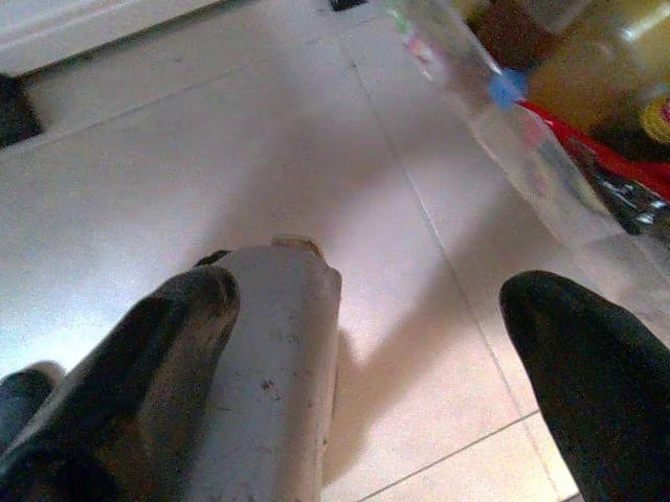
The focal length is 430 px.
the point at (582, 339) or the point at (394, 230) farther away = point at (394, 230)
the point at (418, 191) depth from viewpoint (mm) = 625
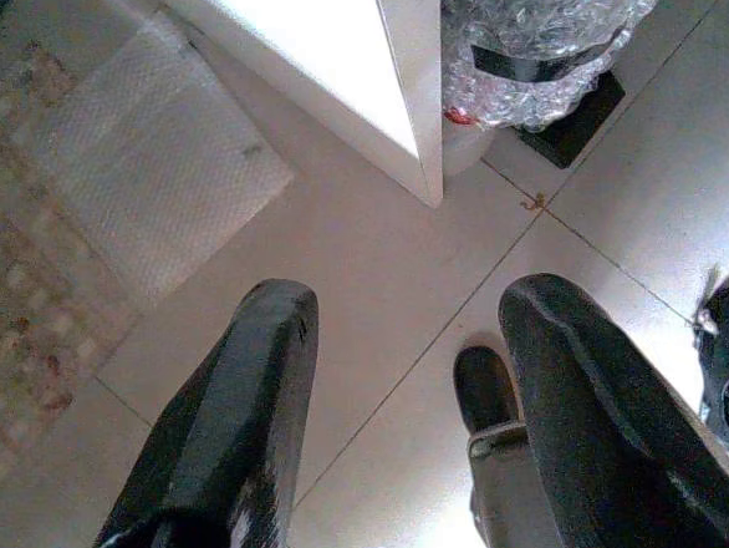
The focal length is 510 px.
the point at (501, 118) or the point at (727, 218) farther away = point at (727, 218)
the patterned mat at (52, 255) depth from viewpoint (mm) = 703
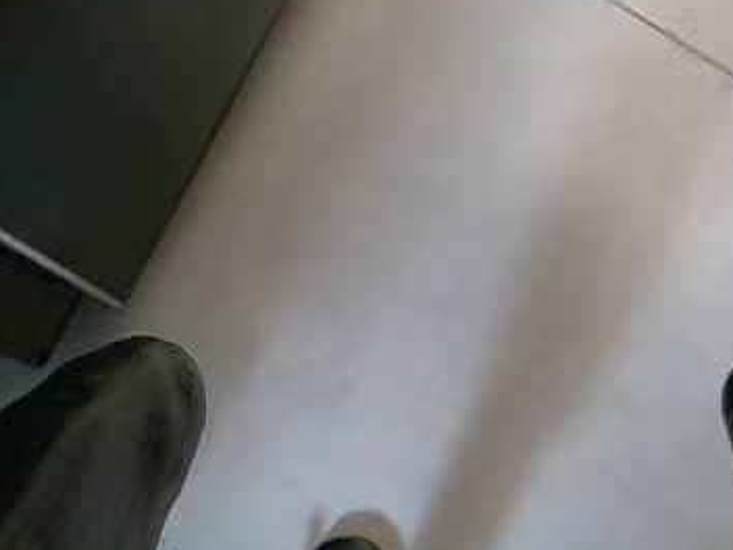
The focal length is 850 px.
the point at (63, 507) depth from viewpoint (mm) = 68
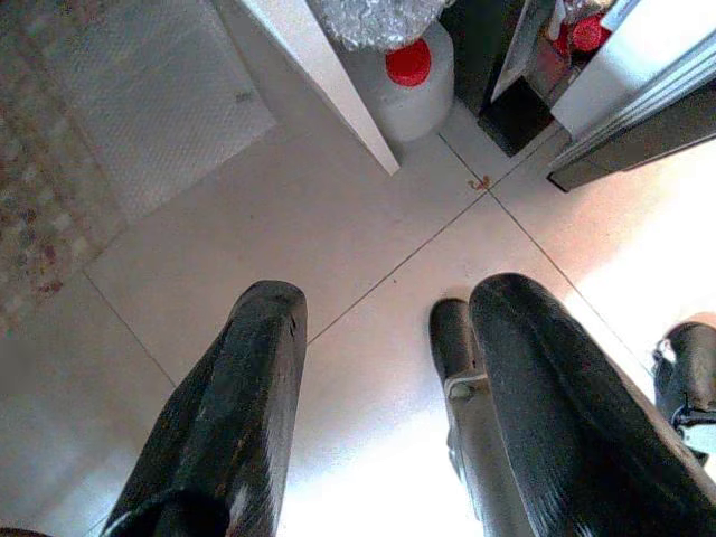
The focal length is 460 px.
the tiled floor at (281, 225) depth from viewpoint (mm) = 665
